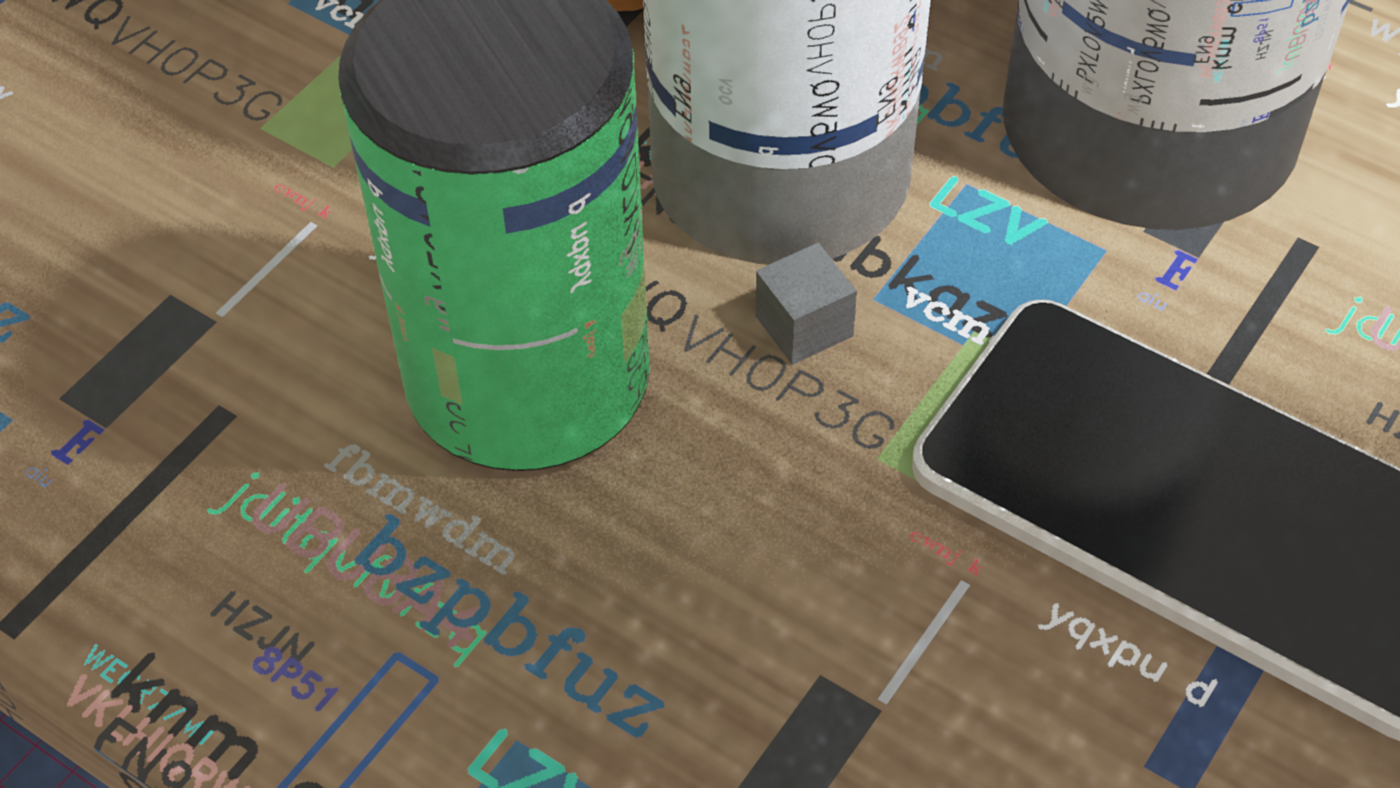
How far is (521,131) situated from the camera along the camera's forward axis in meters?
0.44

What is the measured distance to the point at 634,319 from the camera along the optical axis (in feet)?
1.68

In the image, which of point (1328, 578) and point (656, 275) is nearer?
point (1328, 578)

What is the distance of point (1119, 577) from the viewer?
1.657 ft

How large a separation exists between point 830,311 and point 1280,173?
0.14 metres

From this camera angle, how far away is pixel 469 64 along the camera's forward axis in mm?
452

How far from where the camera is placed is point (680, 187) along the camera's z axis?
0.57 metres

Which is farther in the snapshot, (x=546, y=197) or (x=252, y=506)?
(x=252, y=506)

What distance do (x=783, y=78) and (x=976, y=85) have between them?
0.12m

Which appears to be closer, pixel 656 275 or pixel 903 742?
pixel 903 742

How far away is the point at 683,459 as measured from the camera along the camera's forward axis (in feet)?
1.76

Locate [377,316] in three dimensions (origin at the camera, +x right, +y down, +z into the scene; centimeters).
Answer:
(-8.9, -2.1, 56.6)

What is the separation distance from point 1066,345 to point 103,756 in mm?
267

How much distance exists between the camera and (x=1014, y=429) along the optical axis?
0.53 m

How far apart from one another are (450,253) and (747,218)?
12.2 centimetres

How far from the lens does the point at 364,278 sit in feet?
1.88

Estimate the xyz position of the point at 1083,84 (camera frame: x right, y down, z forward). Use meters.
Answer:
(0.103, -0.083, 0.551)
